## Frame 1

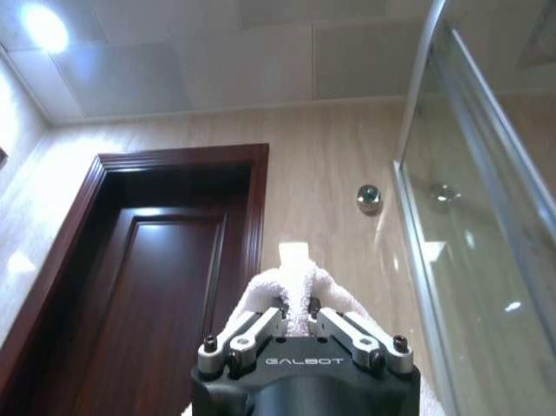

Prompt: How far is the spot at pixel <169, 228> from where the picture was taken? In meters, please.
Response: Approximately 1.27 metres.

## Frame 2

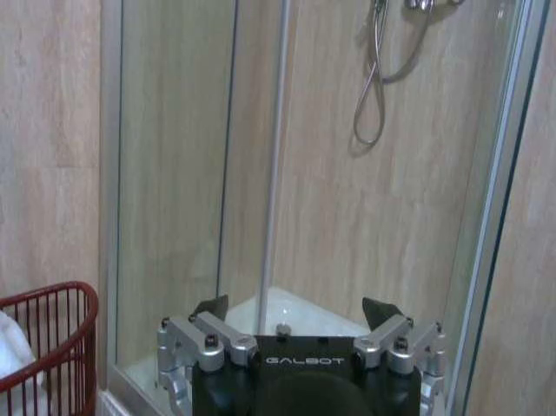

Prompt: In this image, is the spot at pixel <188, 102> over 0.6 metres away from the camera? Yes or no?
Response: Yes.

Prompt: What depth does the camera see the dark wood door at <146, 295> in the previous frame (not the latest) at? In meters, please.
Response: Approximately 1.12 metres.

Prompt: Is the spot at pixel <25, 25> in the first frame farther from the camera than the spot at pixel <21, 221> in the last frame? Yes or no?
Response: Yes.

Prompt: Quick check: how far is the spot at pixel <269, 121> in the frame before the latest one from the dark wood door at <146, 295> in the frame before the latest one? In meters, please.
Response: Approximately 0.80 metres.

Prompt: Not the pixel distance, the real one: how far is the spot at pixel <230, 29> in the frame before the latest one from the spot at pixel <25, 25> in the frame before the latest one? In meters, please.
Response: Approximately 0.94 metres.

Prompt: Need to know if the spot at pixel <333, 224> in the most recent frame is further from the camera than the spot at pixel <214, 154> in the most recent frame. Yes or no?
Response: Yes.

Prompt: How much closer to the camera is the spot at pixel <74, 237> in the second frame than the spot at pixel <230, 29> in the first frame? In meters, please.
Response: 0.53 metres.

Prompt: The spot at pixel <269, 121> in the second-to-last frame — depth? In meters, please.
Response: Approximately 1.40 metres.

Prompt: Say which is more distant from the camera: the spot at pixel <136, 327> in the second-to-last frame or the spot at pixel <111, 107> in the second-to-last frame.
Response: The spot at pixel <111, 107> in the second-to-last frame.

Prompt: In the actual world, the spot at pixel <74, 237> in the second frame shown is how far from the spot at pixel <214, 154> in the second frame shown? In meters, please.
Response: Approximately 0.46 metres.

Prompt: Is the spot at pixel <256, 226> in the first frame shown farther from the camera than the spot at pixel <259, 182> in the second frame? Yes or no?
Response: No.

